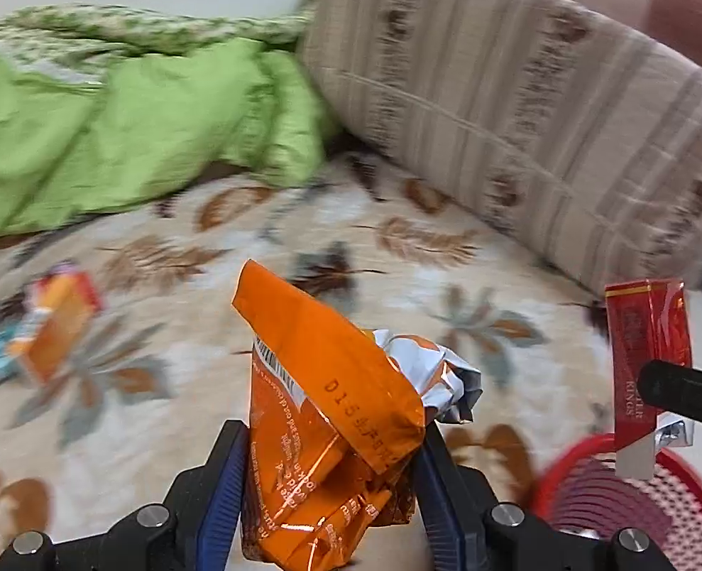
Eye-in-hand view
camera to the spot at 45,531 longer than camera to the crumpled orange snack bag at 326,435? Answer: Yes
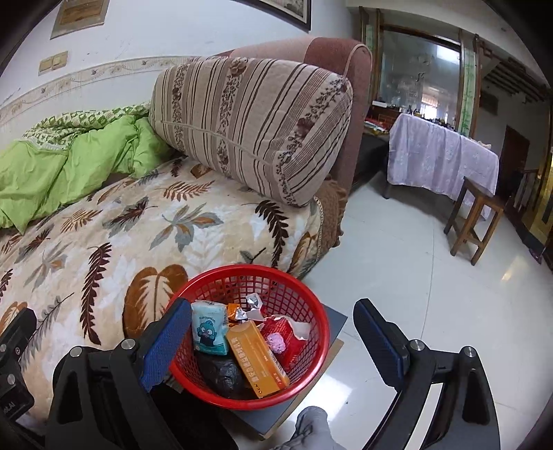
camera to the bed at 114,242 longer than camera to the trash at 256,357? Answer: Yes
